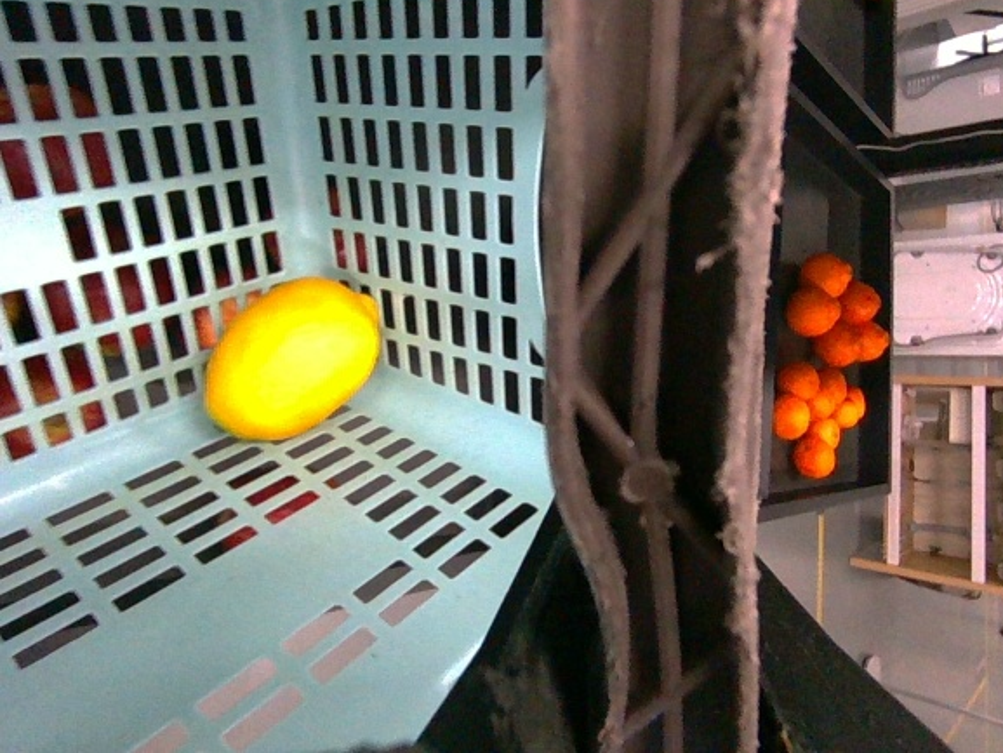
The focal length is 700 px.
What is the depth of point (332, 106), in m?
0.170
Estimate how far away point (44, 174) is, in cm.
13.7
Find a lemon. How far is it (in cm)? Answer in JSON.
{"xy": [292, 359], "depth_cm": 16.7}
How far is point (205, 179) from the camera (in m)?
0.164
